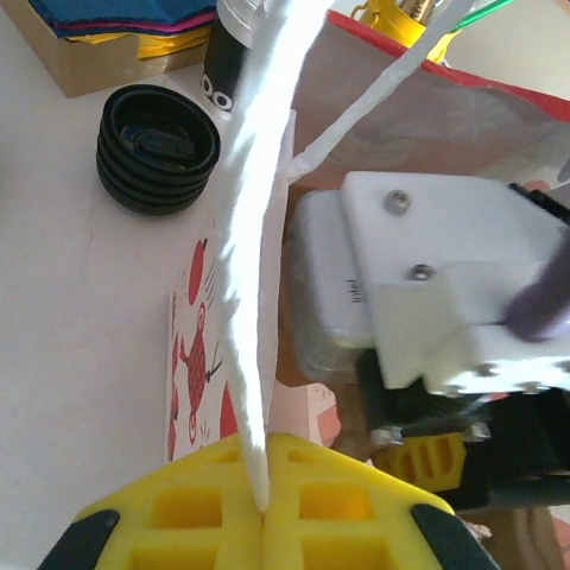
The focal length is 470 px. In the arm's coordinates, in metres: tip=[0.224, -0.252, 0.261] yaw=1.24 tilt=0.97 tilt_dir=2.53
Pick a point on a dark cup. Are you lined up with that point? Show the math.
Dark cup: at (223, 74)
Spot straight below the gripper: (122, 501)
Gap right in the picture: about 0.036 m
Gap up in the picture: about 0.338 m
Picture right, in the arm's axes = (cos(yaw), sin(yaw)) = (cos(1.24), sin(1.24)) = (0.325, 0.946)
Picture up, in the arm's axes = (-sin(yaw), cos(yaw)) = (-0.946, 0.325)
Move = gap right * picture right + gap up * picture up = 0.036 * (0.325, 0.946) + 0.338 * (-0.946, 0.325) = (-0.308, 0.144) m
Goal = tip + move = (0.224, -0.252) + (-0.308, 0.144) = (-0.084, -0.108) m
Length of the move = sqrt((-0.308)^2 + 0.144^2) = 0.340 m
Lined up (within 0.02 m)? 0.340 >= 0.02, so no
